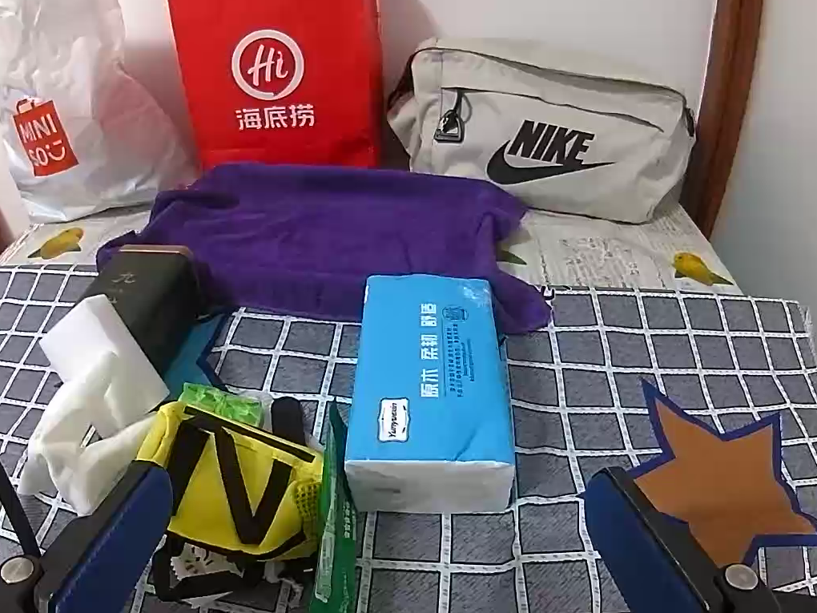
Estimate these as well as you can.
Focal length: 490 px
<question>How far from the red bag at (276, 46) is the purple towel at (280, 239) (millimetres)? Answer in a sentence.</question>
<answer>Measured in 3D, the distance from the purple towel at (280, 239) to the red bag at (276, 46) is 220 mm.</answer>
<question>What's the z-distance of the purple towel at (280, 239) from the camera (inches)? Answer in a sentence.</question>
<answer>Looking through the camera, the purple towel at (280, 239) is about 19.2 in away.</answer>
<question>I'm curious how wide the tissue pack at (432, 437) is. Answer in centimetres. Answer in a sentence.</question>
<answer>For the tissue pack at (432, 437), the width is 8.6 cm.</answer>
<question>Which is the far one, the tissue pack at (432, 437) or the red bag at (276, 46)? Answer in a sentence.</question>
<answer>Of the pair the tissue pack at (432, 437) and the red bag at (276, 46), the one farther out is the red bag.</answer>
